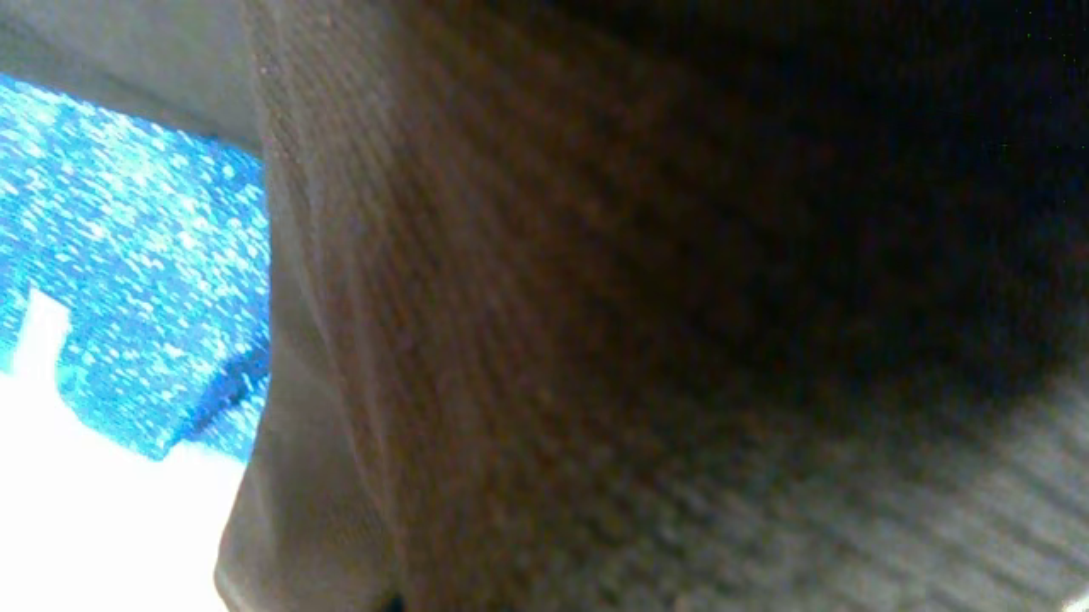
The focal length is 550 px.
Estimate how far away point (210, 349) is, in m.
0.188
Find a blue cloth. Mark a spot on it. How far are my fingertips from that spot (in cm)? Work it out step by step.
Where the fingertips would meet: at (541, 502), depth ≈ 9.5 cm
Blue cloth: at (133, 221), depth ≈ 17.8 cm
Ahead = object depth - fingertip depth = 17.8 - 9.5 = 8.3 cm
Right of the fingertips ≈ -13.4 cm
Down from the fingertips ≈ -6.2 cm
Total distance = sqrt(ahead^2 + right^2 + down^2) = sqrt(8.3^2 + (-13.4)^2 + (-6.2)^2) = 16.9 cm
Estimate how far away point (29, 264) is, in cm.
18.0
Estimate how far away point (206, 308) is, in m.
0.185
